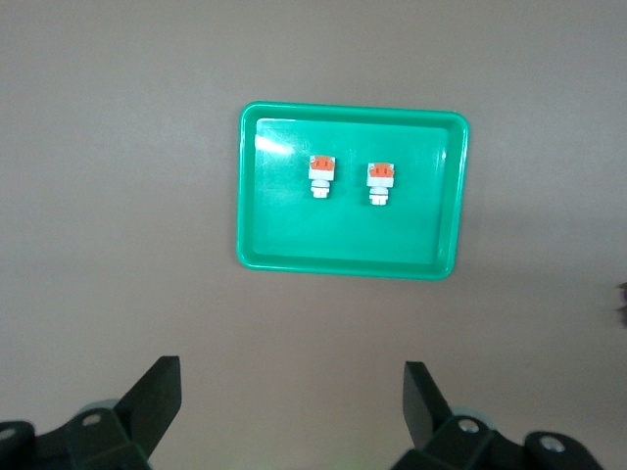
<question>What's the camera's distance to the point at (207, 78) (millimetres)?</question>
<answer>567 mm</answer>
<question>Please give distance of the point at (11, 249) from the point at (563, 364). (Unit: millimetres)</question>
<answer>939 mm</answer>
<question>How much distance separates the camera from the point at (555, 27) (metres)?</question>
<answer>0.546 m</answer>
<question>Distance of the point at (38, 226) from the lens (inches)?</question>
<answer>24.0 in</answer>
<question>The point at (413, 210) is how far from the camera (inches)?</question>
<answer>23.4 in</answer>
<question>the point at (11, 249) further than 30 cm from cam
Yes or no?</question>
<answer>yes</answer>
